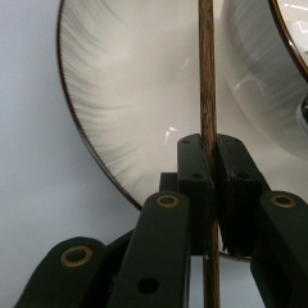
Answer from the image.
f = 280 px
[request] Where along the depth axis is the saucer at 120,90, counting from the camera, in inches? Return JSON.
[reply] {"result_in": 5.2}
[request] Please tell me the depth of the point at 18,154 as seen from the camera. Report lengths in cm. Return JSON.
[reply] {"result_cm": 12.7}
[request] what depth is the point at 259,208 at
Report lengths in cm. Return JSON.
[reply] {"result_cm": 7.1}
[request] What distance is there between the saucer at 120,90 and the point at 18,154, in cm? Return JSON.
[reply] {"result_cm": 5.3}
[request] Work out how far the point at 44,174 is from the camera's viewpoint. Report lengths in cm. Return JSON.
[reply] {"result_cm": 12.7}
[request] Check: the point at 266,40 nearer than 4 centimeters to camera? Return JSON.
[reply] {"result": false}
